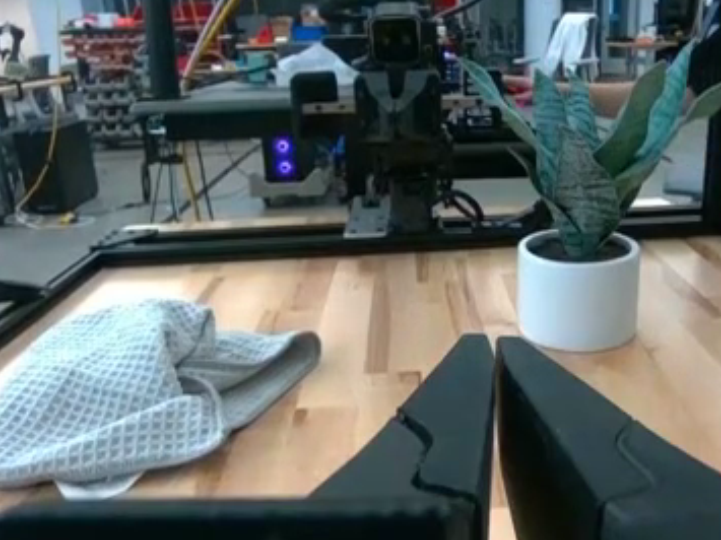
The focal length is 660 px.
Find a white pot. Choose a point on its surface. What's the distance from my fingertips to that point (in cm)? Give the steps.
Where the fingertips would meet: pixel (493, 362), depth ≈ 11.0 cm
White pot: pixel (577, 295), depth ≈ 50.5 cm
Ahead = object depth - fingertip depth = 50.5 - 11.0 = 39.5 cm
Right of the fingertips ≈ 10.1 cm
Down from the fingertips ≈ 1.8 cm
Distance = √(ahead² + right² + down²) = √(39.5² + 10.1² + 1.8²) = 40.8 cm
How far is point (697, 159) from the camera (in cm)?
77.8
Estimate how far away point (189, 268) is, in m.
0.713
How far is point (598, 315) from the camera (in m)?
0.509
